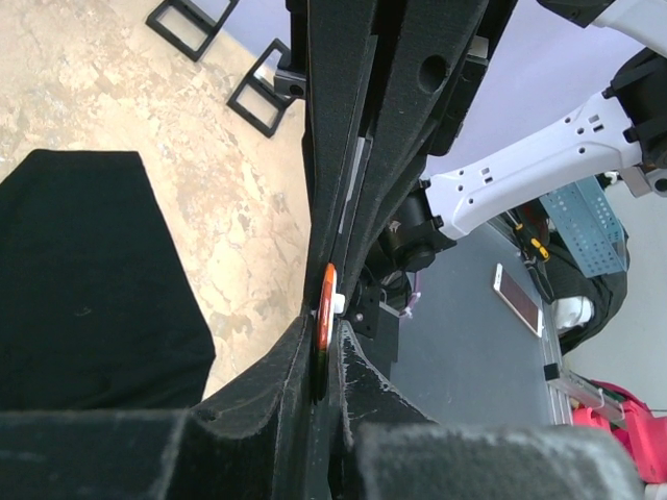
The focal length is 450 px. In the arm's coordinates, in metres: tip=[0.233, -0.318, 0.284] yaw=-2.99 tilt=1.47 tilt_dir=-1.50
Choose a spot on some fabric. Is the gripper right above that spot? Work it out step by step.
Fabric: at (52, 322)
Spot straight below the gripper: (101, 450)
Offset right in the image ≈ -0.059 m
Offset up in the image ≈ 0.081 m
Image right, in the arm's axes = (cos(yaw), sin(yaw)) = (cos(-2.99), sin(-2.99)) = (-0.989, -0.151)
Image up, in the arm's axes = (-sin(yaw), cos(yaw)) = (0.151, -0.989)
Move = offset right * image right + offset up * image up = -0.059 * (-0.989, -0.151) + 0.081 * (0.151, -0.989) = (0.071, -0.071) m
New position = tip + move = (0.233, -0.318) + (0.071, -0.071) = (0.304, -0.389) m
Distance to move = sqrt(0.071^2 + (-0.071)^2) = 0.100 m
Lined up (within 0.02 m)? 0.100 >= 0.02, so no
